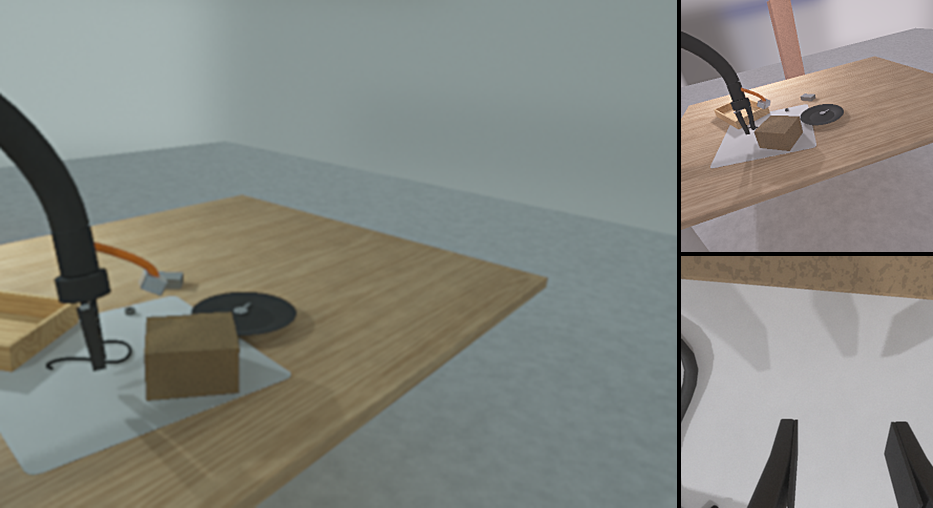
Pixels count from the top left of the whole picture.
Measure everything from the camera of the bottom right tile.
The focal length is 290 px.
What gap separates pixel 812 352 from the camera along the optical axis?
0.15m

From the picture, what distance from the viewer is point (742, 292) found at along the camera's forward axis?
133 mm

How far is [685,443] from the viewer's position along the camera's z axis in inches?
6.41

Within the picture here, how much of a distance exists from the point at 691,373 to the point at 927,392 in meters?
0.13

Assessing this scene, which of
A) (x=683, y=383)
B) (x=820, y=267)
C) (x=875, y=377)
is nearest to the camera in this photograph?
(x=820, y=267)

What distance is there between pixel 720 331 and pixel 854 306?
0.07m

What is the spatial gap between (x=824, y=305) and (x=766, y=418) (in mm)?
69

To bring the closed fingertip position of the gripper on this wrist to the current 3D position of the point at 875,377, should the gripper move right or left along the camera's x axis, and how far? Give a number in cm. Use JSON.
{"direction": "right", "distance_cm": 2.3}

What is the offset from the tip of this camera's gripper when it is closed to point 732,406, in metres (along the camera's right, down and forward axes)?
(-0.056, -0.011, 0.029)

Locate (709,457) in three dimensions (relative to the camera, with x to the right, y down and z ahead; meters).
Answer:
(-0.056, 0.044, 0.169)

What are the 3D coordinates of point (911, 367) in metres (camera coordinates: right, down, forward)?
(0.059, -0.008, 0.162)

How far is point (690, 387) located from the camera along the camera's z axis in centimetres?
14.2

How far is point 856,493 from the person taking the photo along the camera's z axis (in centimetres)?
19.9

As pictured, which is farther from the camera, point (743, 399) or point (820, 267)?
point (743, 399)

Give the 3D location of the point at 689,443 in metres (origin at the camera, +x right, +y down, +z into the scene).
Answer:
(-0.065, 0.034, 0.163)

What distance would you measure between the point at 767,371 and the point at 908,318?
0.257 feet

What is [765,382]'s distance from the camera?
0.504 ft

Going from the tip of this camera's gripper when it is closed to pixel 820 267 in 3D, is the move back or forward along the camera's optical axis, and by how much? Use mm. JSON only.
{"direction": "back", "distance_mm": 71}

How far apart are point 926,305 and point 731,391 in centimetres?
11.1

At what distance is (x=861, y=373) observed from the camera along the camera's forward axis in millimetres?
159

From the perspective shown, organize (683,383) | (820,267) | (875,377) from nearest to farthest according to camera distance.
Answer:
(820,267)
(683,383)
(875,377)

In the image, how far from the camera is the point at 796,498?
19.3 centimetres

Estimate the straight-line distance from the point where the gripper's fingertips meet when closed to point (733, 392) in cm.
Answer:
6.3

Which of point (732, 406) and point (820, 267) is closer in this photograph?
point (820, 267)

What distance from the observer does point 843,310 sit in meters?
0.14
